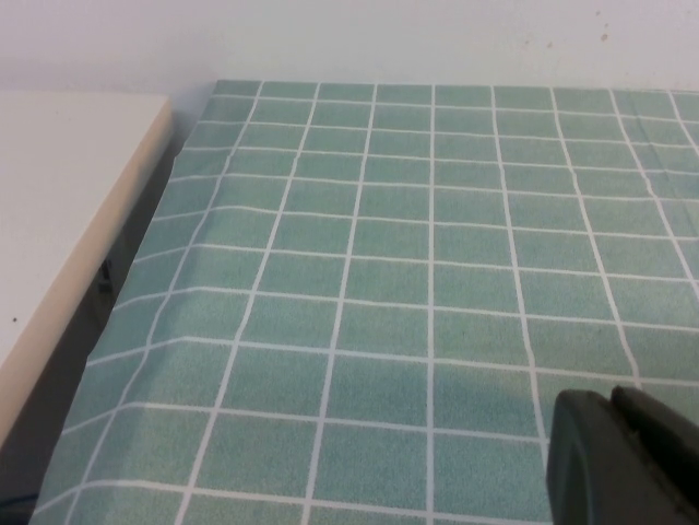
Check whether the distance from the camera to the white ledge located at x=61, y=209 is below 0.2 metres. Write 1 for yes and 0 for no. 0
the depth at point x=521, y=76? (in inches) approximately 22.4 inches
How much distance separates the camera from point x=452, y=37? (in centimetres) approximately 55.1 centimetres
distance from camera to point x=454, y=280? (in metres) approximately 0.375 metres
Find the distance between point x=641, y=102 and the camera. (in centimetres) approximately 54.7 centimetres
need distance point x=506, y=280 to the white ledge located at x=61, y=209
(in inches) approximately 10.9 inches
